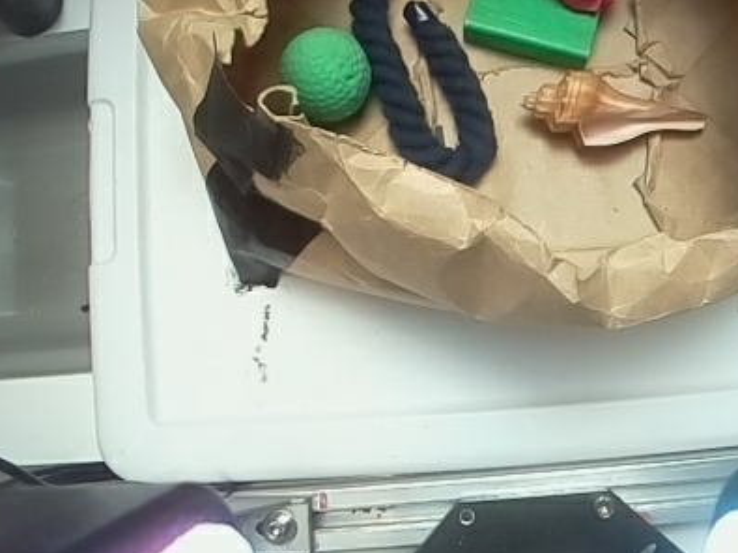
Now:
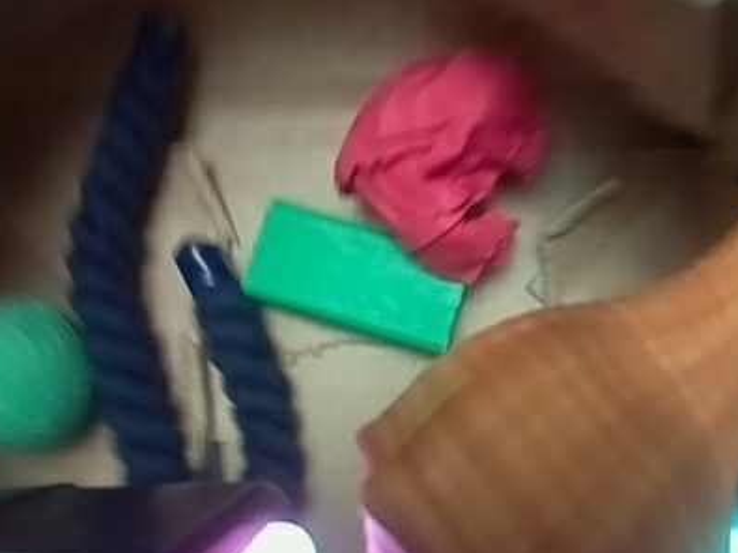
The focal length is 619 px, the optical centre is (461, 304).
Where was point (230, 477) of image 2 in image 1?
[449, 144]
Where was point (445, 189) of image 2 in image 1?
out of view
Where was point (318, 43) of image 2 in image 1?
out of view
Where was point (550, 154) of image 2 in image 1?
out of view
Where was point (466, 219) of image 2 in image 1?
out of view
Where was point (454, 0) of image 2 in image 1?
out of view
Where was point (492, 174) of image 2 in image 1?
out of view
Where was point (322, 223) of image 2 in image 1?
out of view
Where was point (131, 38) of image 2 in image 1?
out of view
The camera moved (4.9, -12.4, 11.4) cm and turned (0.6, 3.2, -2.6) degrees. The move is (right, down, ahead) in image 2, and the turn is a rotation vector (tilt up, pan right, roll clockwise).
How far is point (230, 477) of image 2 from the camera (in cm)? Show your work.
In image 1: (449, 144)
Lens distortion: small
With the camera's turn undone = (449, 144) rotated by (-0.6, -3.2, 2.6) degrees = (422, 149)
Disparity in y = 149 - 477 = -328 px
Pixels from centre = 149 - 304 = -155 px
Depth = (focal length × move down - pixels from centre × move ahead) / disparity = (619 × (-12.4) - (-155) × 11.4) / (-328) = (-7675.6 - (-1767)) / (-328) = -5908.6 / (-328) = 18.0 cm
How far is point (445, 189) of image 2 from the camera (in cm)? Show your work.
In image 1: out of view, so can't triangulate
Estimated depth ≈ 15.1 cm
